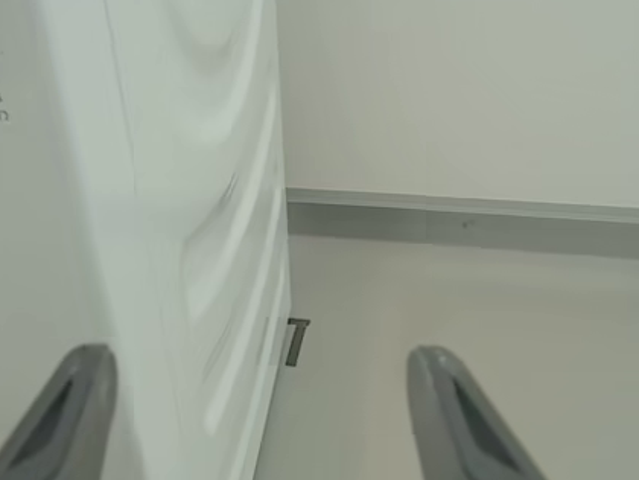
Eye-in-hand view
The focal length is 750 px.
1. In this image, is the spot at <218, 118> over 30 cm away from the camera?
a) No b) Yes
b
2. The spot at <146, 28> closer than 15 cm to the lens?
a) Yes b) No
b
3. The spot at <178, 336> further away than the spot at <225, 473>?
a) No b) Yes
a
